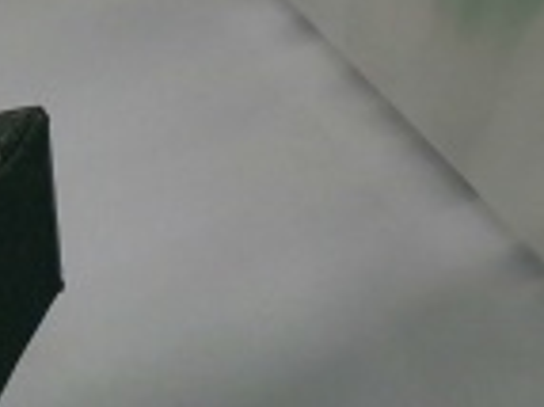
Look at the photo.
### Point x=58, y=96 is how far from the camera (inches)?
8.7

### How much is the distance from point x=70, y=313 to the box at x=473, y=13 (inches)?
4.2

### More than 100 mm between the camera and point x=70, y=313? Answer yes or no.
yes

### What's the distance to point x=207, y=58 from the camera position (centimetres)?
22.9

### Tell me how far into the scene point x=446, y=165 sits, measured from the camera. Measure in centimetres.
21.0

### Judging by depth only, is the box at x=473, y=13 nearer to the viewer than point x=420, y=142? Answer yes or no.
yes

